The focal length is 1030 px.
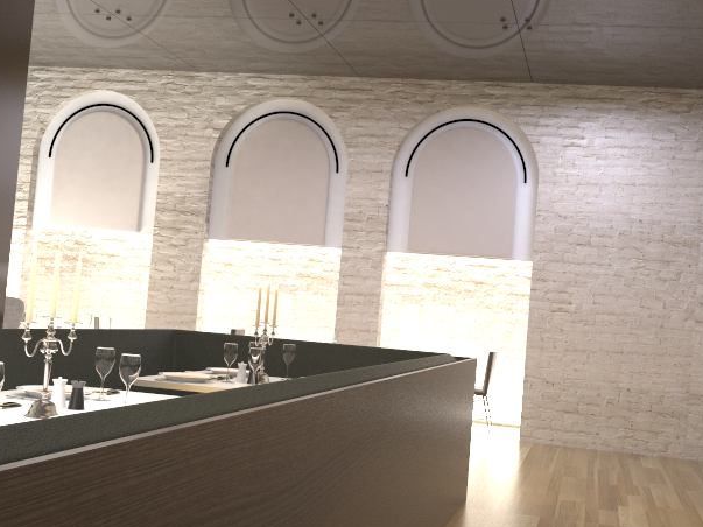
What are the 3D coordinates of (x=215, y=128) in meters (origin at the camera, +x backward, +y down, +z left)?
(-11.98, -1.55, 1.57)

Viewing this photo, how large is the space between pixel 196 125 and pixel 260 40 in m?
1.99

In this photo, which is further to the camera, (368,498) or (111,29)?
(111,29)

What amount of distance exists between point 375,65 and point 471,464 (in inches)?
175

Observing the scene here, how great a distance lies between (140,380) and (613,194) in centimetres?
658

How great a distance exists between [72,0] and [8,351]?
5.05m

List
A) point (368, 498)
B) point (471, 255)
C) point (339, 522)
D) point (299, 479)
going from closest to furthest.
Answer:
1. point (299, 479)
2. point (339, 522)
3. point (368, 498)
4. point (471, 255)

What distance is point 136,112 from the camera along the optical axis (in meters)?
12.4

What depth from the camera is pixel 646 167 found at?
10.8 m

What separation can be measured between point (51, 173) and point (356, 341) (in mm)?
4295

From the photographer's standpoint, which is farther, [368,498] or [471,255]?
[471,255]

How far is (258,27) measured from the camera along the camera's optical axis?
32.4 feet

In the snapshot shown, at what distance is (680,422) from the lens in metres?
10.6

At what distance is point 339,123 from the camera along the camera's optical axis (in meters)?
11.6

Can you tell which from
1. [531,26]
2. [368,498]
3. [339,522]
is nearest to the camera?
[339,522]

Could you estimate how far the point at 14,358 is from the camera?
5.50 m

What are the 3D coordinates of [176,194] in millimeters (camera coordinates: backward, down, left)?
(-12032, -804, 2023)

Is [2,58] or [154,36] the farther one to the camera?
[154,36]

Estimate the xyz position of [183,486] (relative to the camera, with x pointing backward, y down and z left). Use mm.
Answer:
(-2103, 452, 340)

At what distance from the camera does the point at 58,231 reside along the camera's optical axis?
14.0 metres

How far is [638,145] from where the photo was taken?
10858 mm

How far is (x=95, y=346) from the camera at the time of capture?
251 inches

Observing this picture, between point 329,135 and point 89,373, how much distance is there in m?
6.03
